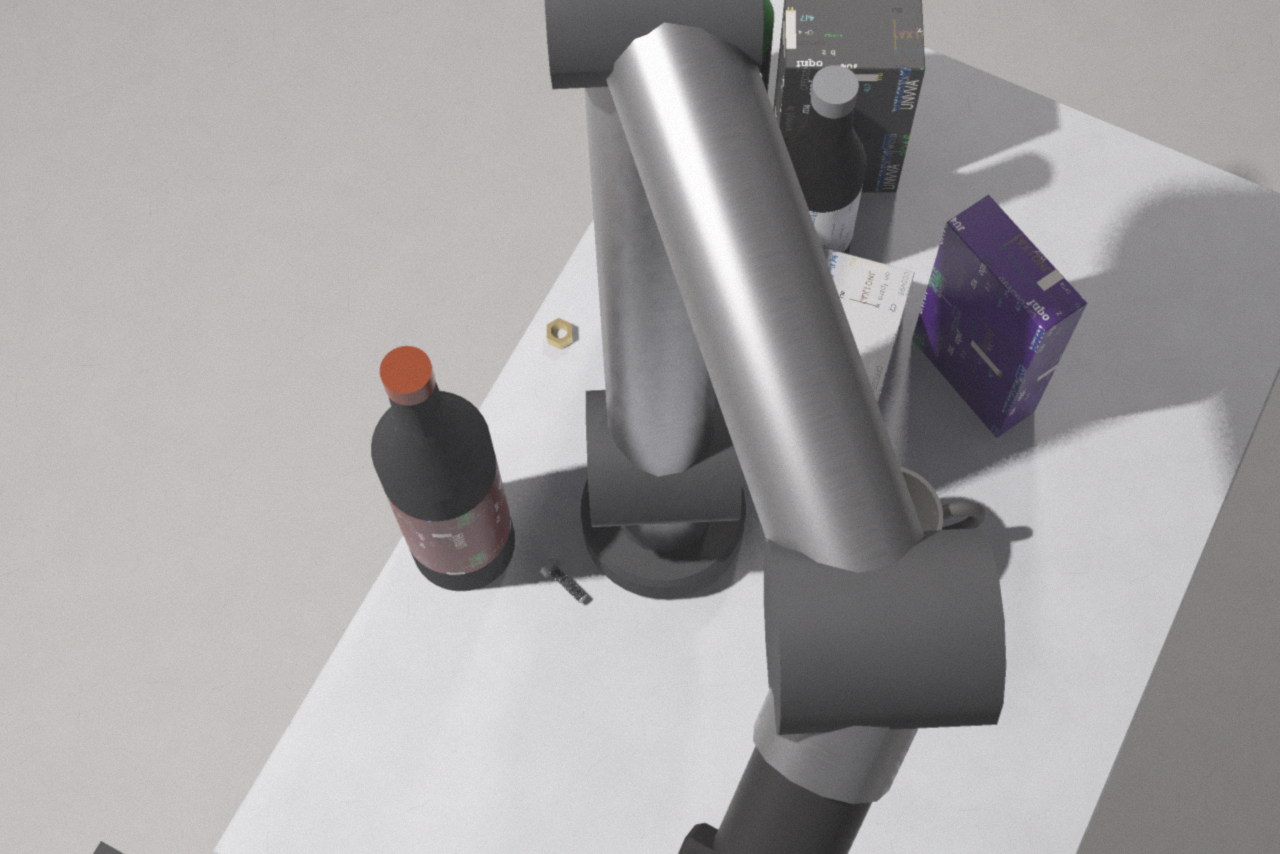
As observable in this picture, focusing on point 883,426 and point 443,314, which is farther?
point 443,314

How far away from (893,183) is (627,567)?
0.381m

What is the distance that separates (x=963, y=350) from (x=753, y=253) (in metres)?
0.516

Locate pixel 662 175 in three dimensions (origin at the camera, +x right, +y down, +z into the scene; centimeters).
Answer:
(1.0, -11.4, 79.3)

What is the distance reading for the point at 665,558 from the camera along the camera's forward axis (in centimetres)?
123.2

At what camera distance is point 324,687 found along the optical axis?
48.66 inches

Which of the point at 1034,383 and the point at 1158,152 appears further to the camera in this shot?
the point at 1158,152

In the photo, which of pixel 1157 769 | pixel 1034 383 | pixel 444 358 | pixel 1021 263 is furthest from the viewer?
pixel 444 358

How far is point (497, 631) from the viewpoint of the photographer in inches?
49.20

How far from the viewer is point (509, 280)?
2.292 meters

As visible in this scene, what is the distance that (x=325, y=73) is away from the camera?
2420mm

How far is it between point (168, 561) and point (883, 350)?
1188 mm

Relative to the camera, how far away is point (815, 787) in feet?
2.588

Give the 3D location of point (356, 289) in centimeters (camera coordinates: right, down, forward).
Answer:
(-37.0, -17.9, 229.0)

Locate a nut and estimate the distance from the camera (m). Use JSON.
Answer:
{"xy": [559, 325], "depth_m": 1.336}

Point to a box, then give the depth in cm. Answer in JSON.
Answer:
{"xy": [995, 315], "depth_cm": 118.2}

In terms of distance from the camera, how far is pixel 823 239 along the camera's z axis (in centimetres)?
128.2

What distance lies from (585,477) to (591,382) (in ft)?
0.252

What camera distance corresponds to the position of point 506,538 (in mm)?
1230
